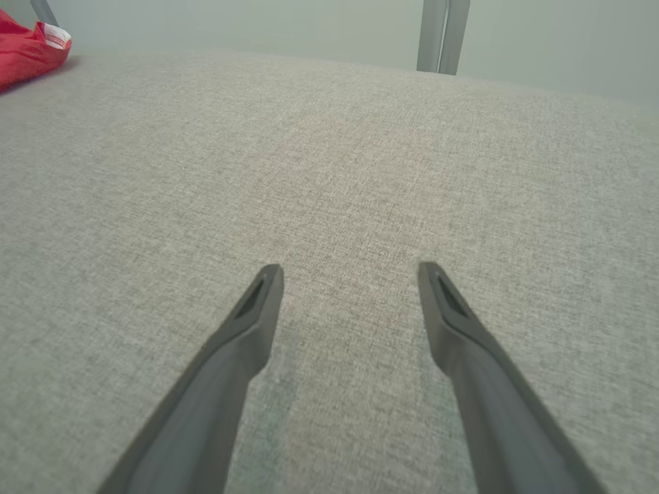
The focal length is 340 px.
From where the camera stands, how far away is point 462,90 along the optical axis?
0.261 m

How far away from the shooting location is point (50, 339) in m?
0.127

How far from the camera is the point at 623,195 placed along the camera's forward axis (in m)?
0.161

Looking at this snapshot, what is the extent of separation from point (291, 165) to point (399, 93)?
12.3 cm

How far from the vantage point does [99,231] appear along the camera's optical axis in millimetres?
163

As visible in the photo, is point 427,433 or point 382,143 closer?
point 427,433

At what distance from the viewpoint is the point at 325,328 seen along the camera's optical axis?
12.1 centimetres

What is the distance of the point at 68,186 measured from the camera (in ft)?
0.621

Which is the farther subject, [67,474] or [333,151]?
[333,151]

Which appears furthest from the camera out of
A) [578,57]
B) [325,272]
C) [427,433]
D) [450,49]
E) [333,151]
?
[450,49]

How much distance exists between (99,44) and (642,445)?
1211 millimetres

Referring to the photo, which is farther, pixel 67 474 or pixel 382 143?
pixel 382 143

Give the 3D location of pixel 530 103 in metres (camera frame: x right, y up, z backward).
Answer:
(0.147, 0.105, -0.240)

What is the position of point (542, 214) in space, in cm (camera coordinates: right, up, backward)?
(9.9, 1.5, -15.4)

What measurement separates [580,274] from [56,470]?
19.3 cm

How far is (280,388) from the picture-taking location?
4.28 inches

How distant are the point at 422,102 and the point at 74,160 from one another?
0.235 metres

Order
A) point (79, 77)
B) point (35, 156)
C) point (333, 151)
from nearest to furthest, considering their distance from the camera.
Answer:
point (333, 151), point (35, 156), point (79, 77)

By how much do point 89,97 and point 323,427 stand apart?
326 millimetres

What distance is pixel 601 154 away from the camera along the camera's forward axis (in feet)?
0.618

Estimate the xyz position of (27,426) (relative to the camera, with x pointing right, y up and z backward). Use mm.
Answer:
(-100, -59, -108)

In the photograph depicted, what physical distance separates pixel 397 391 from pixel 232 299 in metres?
0.069

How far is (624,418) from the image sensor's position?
9.5 centimetres
